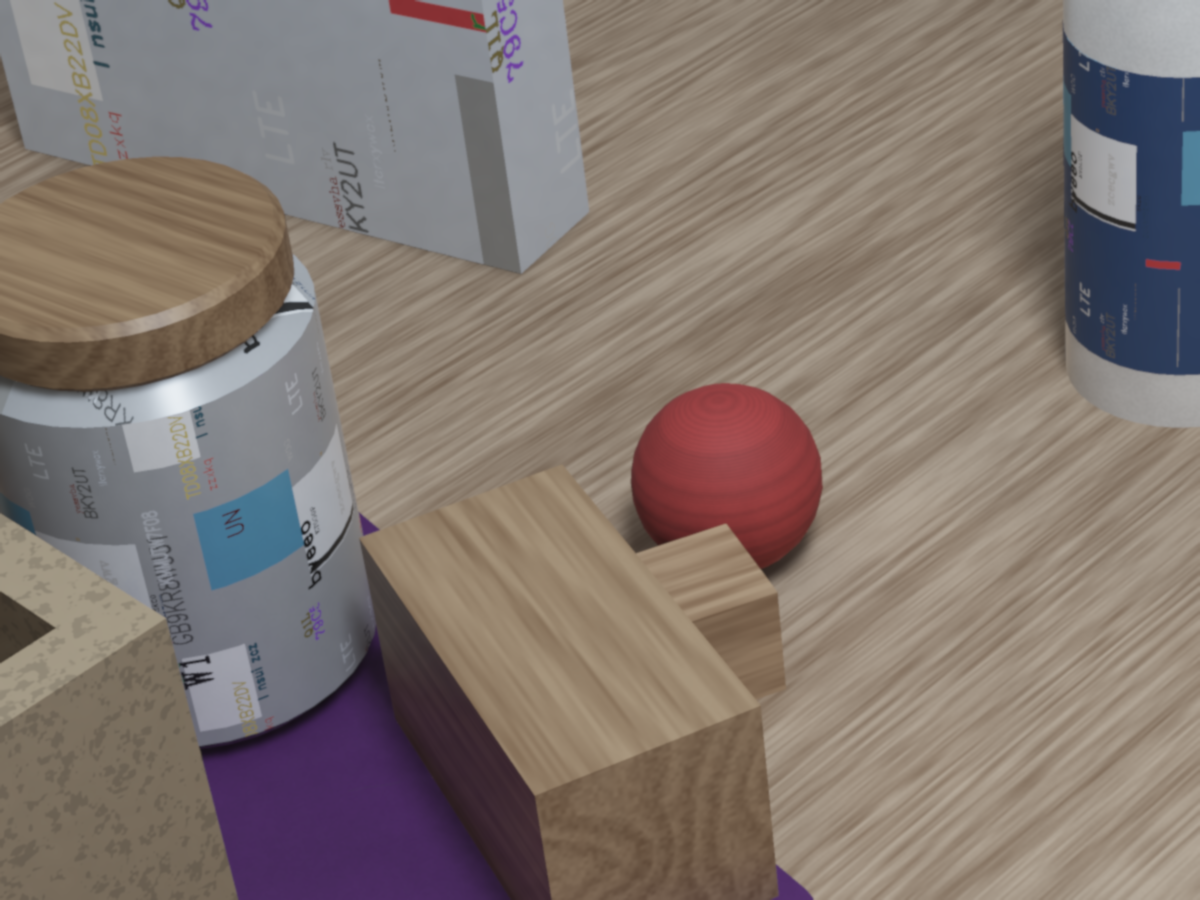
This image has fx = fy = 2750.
The ball at <728, 470> is how far from the jar at <185, 427>?
[A] 12.2 cm
[B] 2.8 cm
[C] 5.9 cm
=> A
how far the block at <570, 702> from pixel <895, 824>
[A] 14.3 cm
[B] 7.9 cm
=> B
Checking: how far is the jar at <185, 427> from my camera right now?
[A] 31.1 cm
[B] 53.7 cm
=> B
